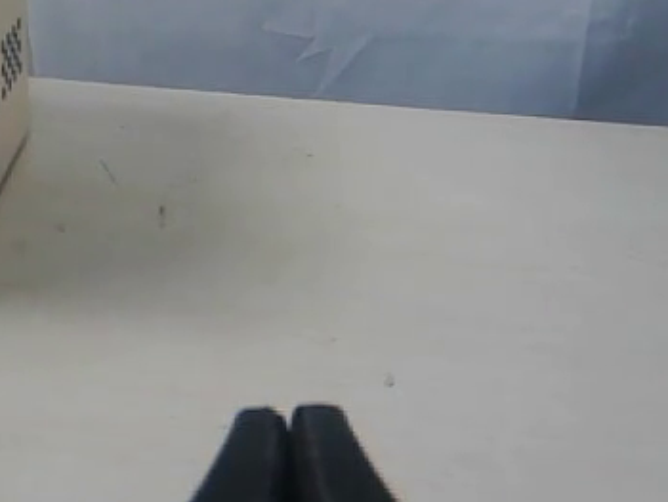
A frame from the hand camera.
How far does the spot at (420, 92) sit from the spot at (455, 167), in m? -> About 0.217 m, straight-line.
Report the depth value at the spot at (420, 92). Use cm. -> The camera is 82.3 cm from the spot at (420, 92).
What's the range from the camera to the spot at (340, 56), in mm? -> Looks like 809 mm.
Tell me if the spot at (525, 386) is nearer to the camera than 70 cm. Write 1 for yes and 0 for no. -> 1
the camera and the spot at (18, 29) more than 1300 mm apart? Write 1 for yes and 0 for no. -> 0
